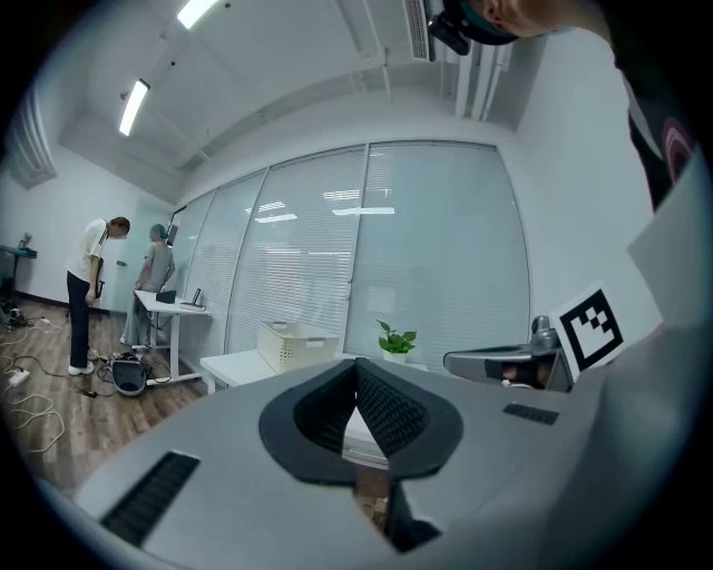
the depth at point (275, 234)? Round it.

128 centimeters.

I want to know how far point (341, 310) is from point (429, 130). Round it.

166 centimeters.

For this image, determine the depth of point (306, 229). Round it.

120 centimeters.

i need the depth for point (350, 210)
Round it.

113 centimeters.

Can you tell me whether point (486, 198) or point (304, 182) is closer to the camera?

Point (486, 198).

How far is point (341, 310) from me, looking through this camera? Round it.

101 centimeters.

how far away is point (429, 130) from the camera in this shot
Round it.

110 centimeters.

